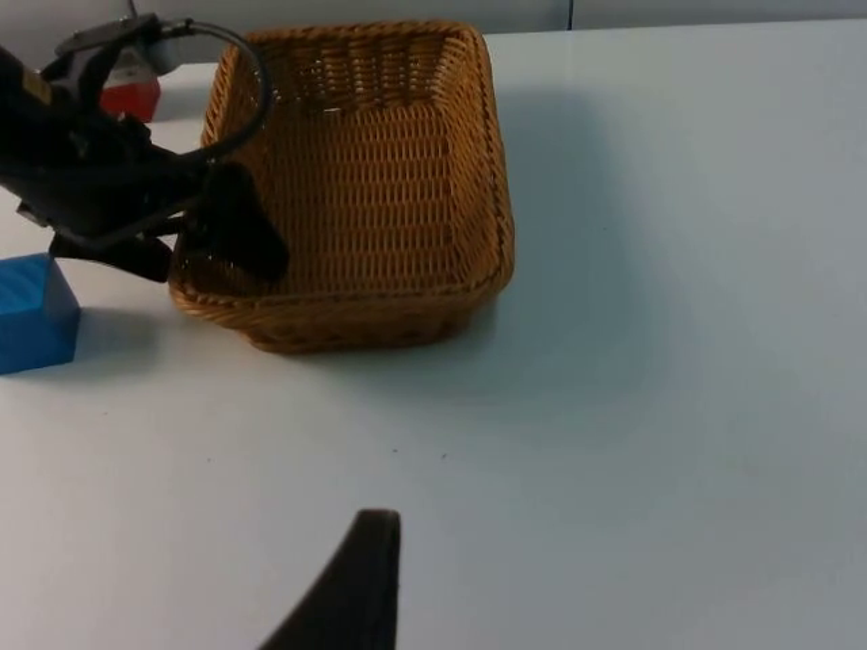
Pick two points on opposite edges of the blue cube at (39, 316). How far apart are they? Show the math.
Real size ~ 6.8 cm
Endpoints: (39, 255), (39, 366)
Apparent size = 366 - 255 = 111 px
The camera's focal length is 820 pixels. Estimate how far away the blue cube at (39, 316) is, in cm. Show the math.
Distance from the camera = focal length * real size / apparent size = 820 * 6.8 / 111 = 50.2 cm
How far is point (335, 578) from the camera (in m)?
0.093
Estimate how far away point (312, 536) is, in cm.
42.9
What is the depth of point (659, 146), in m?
0.628
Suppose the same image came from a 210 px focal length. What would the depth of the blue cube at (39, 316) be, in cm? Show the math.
Distance from the camera = focal length * real size / apparent size = 210 * 6.8 / 111 = 12.9 cm
